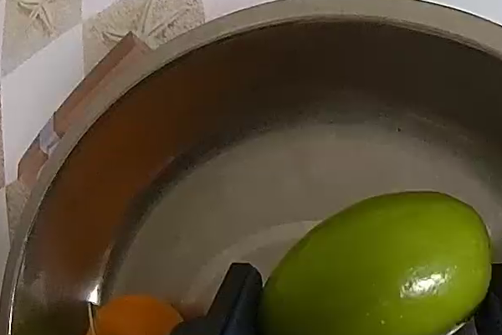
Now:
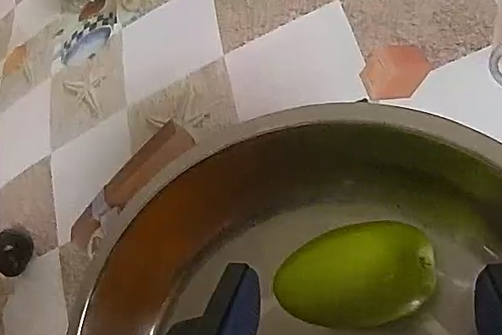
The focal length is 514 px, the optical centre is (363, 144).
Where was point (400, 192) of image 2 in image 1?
[404, 111]
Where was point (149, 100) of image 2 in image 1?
[107, 12]
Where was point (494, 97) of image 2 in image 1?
out of view
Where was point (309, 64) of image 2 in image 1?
out of view
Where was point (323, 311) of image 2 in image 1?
moved
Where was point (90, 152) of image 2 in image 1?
[41, 76]
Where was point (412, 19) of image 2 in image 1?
out of view
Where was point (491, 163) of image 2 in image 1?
out of view
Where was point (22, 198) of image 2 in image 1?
out of view
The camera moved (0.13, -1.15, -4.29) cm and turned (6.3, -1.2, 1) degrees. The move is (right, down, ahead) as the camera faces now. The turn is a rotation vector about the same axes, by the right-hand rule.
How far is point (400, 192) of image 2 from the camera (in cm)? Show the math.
Same point in image 1: (404, 111)
Lens distortion: small
Corrected for the turn = (404, 111) rotated by (-6.3, 1.2, -1) degrees = (415, 167)
Shift in y = 167 - 192 = -25 px
Pixels from centre = 167 - 144 = 23 px
Depth = (focal length · move down - pixels from centre · move ahead) / shift = (514 · (-1.15) - 23 · (-4.29)) / (-25) = (-591.1 - (-98.67)) / (-25) = -492.43 / (-25) = 19.7 cm
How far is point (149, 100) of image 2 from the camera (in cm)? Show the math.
Same point in image 1: (107, 12)
Lens distortion: too large to triangulate
Estimated depth ≈ 26.4 cm
